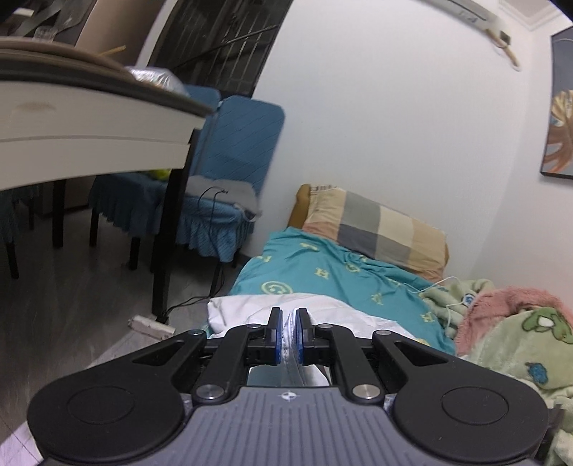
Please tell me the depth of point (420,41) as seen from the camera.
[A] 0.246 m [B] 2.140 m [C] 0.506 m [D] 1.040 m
D
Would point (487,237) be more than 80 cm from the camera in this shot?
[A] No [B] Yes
B
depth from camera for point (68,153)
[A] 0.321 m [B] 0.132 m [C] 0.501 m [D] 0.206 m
A
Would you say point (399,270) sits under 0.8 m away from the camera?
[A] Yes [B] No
B
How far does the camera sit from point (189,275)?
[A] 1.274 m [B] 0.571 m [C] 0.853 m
A
